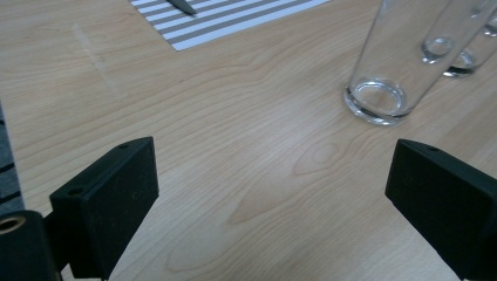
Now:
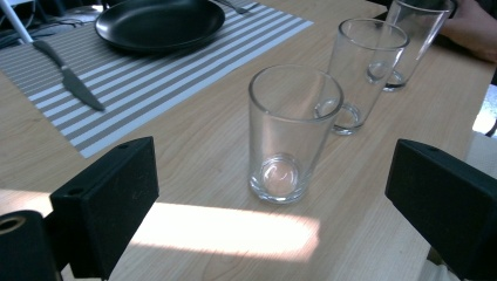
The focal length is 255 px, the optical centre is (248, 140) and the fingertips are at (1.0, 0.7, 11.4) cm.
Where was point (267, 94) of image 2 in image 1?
out of view
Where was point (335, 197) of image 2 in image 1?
[440, 130]
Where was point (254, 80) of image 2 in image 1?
out of view
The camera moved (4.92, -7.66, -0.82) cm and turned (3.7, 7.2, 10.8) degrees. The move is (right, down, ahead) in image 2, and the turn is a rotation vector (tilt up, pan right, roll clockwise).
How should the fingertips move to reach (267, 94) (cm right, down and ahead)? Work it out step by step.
In image 1: out of view, so can't triangulate
Depth by eye ≈ 20.2 cm
Right of the camera = (x - centre x) * depth / focal length = (267 - 248) * 20.2 / 255 = 1.5 cm
Down from the camera = (y - centre y) * depth / focal length = (94 - 140) * 20.2 / 255 = -3.6 cm
From the fingertips = (right, down, depth) - fingertips = (1.5, -3.6, 20.2) - (1.0, 0.7, 11.4) = (0.5, -4.3, 8.8) cm
Would closing now pinch that exact spot? no
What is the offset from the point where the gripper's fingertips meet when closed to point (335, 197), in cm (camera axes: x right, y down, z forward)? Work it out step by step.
In image 1: (440, 130)
Lens distortion: small
With the camera's turn undone = (440, 130) rotated by (-3.7, -7.2, -10.8) degrees = (390, 117)
Shift in y = 117 - 197 = -80 px
Pixels from centre = 117 - 140 = -23 px
Depth = (focal length * move down - pixels from centre * move ahead) / shift = (255 * (-7.66) - (-23) * (-0.82)) / (-80) = (-1953.3 - 18.86) / (-80) = -1972.16 / (-80) = 24.7 cm
Right of the camera = (x - centre x) * depth / focal length = (335 - 248) * 24.7 / 255 = 8.4 cm
Down from the camera = (y - centre y) * depth / focal length = (197 - 140) * 24.7 / 255 = 5.5 cm
From the fingertips = (right, down, depth) - fingertips = (8.4, 5.5, 24.7) - (1.0, 0.7, 11.4) = (7.4, 4.8, 13.3) cm
Would closing now pinch that exact spot? no
